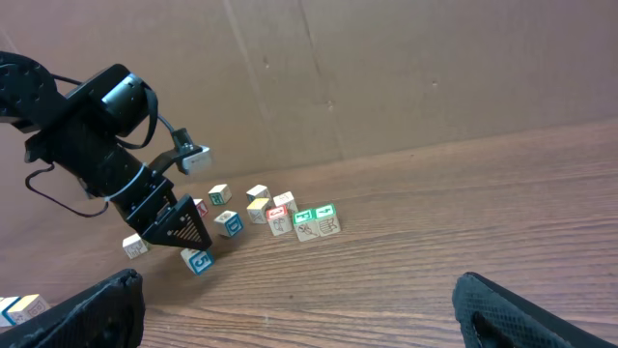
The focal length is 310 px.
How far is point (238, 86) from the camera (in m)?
0.65
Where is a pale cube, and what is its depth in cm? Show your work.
Pixel: (277, 216)
Opposite edges: (274, 208), (284, 232)
Span in the image = √((284 − 274)² + (232 − 208)²) = 26 px
True span ≈ 3.9 cm
Distance from the camera = focal length × true span / span in the image = 310 × 3.9 / 26 = 46.5 cm
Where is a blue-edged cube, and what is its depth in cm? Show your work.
Pixel: (228, 220)
Opposite edges: (222, 212), (233, 235)
Span in the image = √((233 − 222)² + (235 − 212)²) = 25 px
True span ≈ 4.1 cm
Distance from the camera = focal length × true span / span in the image = 310 × 4.1 / 25 = 50.8 cm
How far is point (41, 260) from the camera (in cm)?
65.9
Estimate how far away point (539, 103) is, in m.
0.51
